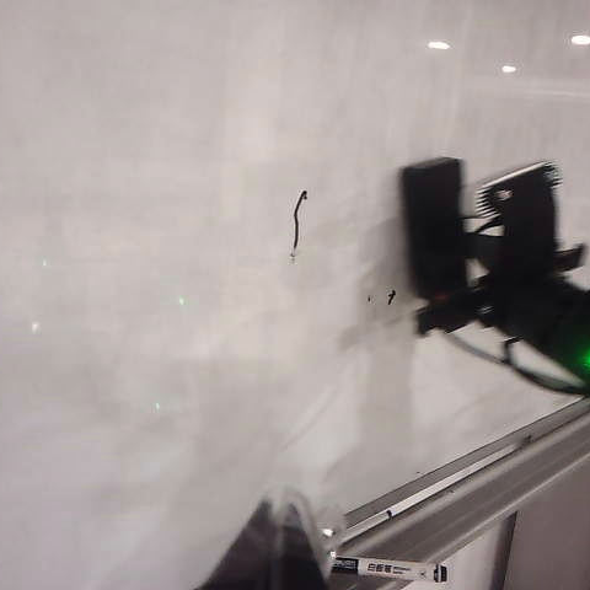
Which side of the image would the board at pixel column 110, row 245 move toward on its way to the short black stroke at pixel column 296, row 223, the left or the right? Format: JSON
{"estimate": "right"}
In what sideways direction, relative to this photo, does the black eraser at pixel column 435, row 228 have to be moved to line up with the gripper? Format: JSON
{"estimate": "left"}
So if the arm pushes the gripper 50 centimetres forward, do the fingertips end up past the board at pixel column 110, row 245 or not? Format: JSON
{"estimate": true}
